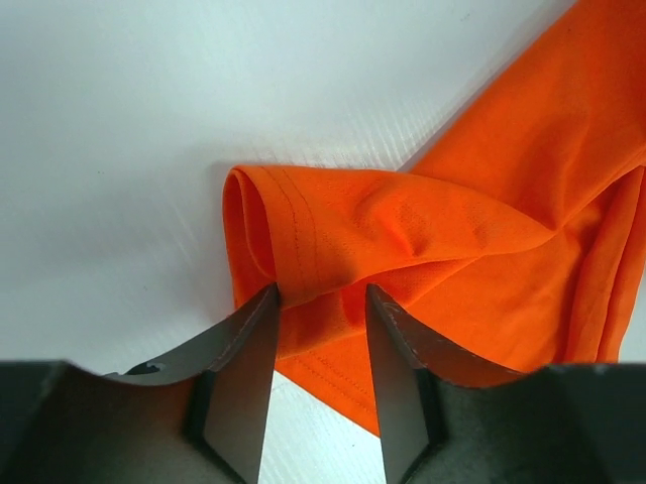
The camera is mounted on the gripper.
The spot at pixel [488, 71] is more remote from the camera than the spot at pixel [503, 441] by 15.5 cm.
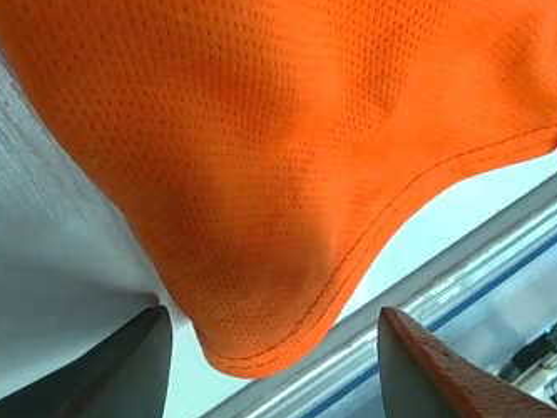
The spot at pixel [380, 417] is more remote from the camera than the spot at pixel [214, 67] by 38.2 cm.
